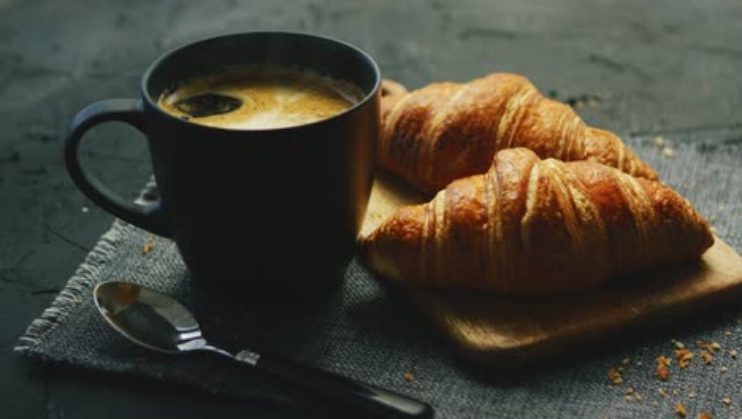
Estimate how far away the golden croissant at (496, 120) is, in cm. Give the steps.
Edge pixels: (380, 160), (626, 145)
True size ≈ 11.5 cm
Size in pixels = √((626 - 380)² + (160 - 145)²) = 246 px
Focal length ≈ 1560 px
Distance = focal length · true size / size in pixels = 1560 · 11.5 / 246 = 72.9 cm
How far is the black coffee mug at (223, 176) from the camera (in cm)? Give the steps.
Edge pixels: (64, 156), (376, 156)
True size ≈ 12.7 cm
Size in pixels = 376 - 64 = 312 px
Distance = focal length · true size / size in pixels = 1560 · 12.7 / 312 = 63.5 cm
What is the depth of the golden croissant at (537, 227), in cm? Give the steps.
Edge pixels: (359, 239), (712, 236)
True size ≈ 14.9 cm
Size in pixels = √((712 - 359)² + (239 - 236)²) = 353 px
Distance = focal length · true size / size in pixels = 1560 · 14.9 / 353 = 65.8 cm
